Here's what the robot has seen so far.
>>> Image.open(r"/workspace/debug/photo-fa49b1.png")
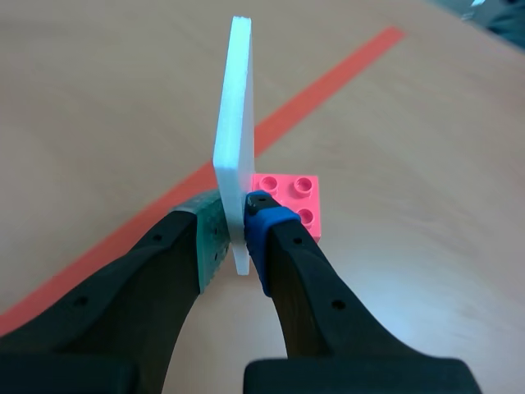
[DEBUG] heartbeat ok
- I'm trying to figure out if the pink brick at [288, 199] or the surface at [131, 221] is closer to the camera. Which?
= pink brick at [288, 199]
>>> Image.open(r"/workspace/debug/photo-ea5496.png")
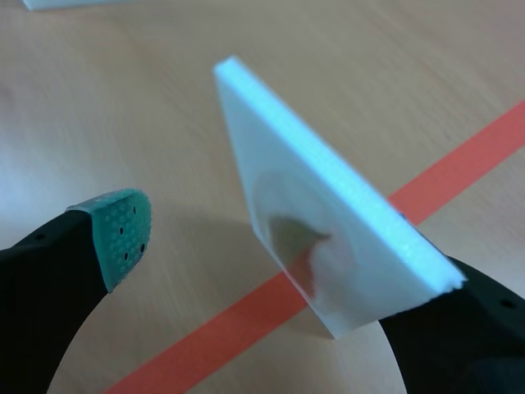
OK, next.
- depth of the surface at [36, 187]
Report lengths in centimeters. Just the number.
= 19.7
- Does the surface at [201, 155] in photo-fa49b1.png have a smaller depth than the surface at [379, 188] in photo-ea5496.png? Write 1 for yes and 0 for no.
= 0
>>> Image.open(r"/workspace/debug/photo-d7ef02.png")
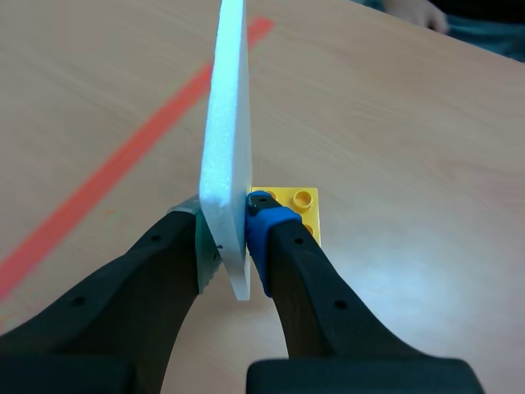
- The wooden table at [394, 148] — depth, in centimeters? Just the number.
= 26.8
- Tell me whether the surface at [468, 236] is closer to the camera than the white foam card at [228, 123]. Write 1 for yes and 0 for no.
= 0
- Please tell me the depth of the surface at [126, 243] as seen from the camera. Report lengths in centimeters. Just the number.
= 21.5
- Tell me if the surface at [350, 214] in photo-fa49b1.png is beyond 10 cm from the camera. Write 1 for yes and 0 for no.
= 1
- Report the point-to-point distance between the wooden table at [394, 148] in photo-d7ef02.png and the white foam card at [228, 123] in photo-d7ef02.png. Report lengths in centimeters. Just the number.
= 22.1
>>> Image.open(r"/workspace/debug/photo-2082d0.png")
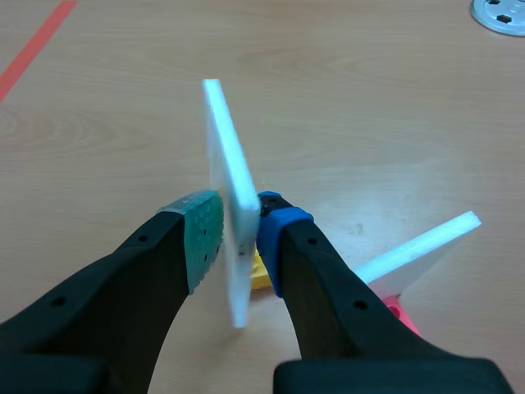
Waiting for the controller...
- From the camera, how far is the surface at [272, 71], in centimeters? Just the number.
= 28.6
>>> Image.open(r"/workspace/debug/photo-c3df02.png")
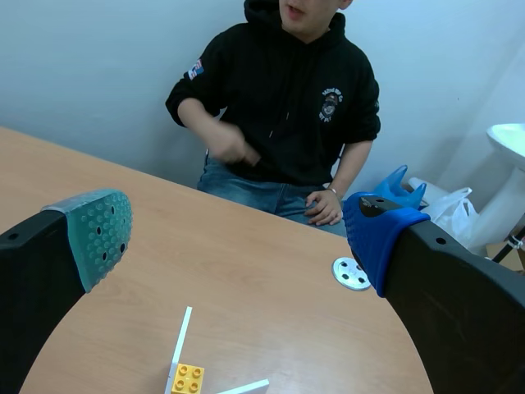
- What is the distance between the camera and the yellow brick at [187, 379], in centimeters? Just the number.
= 36.7
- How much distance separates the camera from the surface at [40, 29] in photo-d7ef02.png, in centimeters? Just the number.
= 32.5
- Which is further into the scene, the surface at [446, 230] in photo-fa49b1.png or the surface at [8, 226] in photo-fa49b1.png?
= surface at [446, 230] in photo-fa49b1.png
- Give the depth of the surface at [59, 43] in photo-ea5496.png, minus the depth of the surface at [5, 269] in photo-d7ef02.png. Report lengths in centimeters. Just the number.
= 4.7
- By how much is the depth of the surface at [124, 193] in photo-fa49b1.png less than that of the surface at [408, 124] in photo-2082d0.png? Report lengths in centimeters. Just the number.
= 4.8
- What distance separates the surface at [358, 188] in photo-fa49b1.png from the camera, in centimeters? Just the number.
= 22.5
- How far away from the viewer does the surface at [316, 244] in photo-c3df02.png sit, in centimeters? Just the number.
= 63.4
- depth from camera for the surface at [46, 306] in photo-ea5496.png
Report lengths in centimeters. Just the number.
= 8.0
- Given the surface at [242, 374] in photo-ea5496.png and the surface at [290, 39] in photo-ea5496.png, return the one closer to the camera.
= surface at [242, 374] in photo-ea5496.png
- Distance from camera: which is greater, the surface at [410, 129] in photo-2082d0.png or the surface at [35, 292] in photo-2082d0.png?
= surface at [410, 129] in photo-2082d0.png
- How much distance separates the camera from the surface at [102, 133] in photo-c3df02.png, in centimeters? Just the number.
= 108.2
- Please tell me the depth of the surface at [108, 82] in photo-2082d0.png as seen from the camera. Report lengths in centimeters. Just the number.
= 29.0
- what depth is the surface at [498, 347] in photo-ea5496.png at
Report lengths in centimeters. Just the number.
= 6.1
